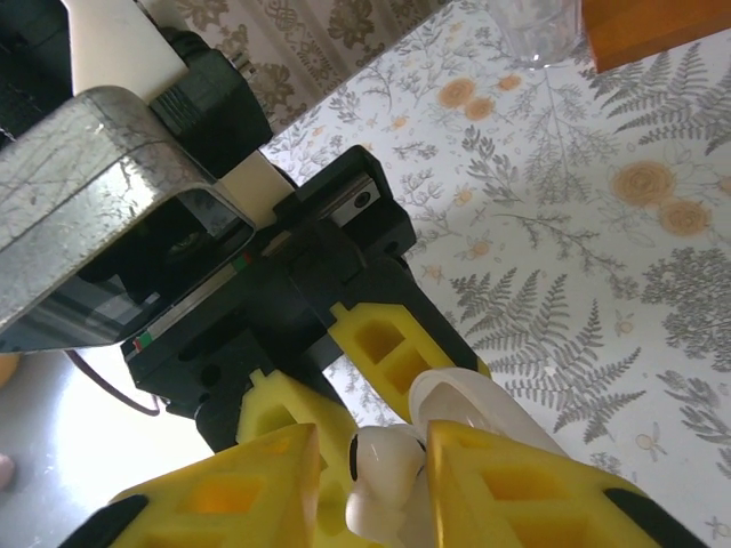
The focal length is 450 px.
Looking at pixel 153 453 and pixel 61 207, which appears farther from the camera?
pixel 153 453

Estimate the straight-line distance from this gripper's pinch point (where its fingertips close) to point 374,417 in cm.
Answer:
27.7

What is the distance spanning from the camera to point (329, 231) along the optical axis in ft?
0.411

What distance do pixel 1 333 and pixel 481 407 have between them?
0.083 metres

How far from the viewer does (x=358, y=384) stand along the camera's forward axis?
1.241 feet

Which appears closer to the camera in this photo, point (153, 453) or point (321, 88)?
point (153, 453)

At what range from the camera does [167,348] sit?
0.404ft

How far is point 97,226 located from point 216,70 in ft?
0.112

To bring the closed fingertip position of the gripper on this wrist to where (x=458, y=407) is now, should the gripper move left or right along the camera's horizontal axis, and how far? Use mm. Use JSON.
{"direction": "right", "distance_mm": 18}

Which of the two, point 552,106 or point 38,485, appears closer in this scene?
point 552,106

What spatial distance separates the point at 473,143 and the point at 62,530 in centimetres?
58.5

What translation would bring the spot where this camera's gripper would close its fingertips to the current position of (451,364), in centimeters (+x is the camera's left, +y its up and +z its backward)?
(-2.0, 1.3, -1.9)

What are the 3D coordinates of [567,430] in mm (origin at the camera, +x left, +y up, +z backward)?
(-130, -103, -290)

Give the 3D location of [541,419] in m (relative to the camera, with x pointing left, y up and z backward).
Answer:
(-0.117, -0.099, -0.300)

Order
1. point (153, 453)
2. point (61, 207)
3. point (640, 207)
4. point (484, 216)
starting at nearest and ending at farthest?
point (61, 207) < point (640, 207) < point (484, 216) < point (153, 453)

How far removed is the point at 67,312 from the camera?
75 millimetres

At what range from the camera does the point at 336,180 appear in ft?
0.444

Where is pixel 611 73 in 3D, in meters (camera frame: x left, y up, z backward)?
(-0.216, 0.178, -0.393)

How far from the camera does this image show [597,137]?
372mm

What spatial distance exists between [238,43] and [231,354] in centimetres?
56.9

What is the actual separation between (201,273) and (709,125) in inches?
15.46

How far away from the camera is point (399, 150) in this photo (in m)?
0.477

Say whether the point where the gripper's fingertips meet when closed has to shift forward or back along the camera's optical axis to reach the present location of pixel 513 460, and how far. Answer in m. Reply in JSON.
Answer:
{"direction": "back", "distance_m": 0.021}

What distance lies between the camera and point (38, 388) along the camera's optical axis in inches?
23.86

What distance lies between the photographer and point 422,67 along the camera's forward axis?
51.8 cm

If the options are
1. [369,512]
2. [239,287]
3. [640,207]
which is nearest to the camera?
[369,512]

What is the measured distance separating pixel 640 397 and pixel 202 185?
30.3 centimetres
